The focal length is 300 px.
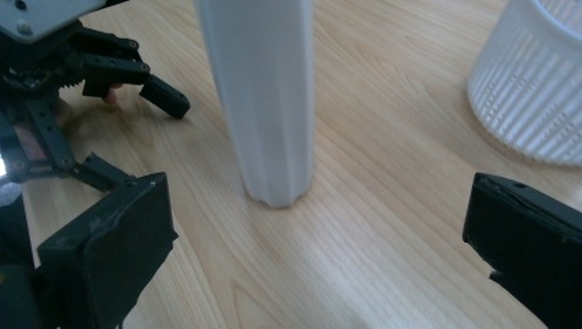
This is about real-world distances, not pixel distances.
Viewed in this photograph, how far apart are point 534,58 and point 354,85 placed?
0.450 ft

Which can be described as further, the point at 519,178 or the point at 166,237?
the point at 519,178

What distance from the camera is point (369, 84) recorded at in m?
0.28

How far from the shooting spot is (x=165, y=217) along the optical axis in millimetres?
79

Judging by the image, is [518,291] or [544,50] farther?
[544,50]

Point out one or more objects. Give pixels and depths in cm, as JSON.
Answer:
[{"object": "basket", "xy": [533, 88], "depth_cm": 18.5}, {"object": "bottle", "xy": [265, 96], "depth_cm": 13.5}]

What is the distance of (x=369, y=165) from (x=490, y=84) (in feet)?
0.35

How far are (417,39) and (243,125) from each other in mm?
267

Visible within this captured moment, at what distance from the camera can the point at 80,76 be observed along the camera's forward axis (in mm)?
213

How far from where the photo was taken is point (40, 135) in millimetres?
181

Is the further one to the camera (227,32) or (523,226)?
(227,32)

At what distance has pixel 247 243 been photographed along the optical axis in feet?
0.64

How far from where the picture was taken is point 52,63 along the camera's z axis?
0.19 m

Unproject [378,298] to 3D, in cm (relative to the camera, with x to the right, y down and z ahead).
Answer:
(5.0, 7.7, 17.0)

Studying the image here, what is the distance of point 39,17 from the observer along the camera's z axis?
0.512 feet

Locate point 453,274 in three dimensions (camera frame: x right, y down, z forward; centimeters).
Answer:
(9.6, 6.6, 17.5)

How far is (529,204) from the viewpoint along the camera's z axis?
6.6 centimetres
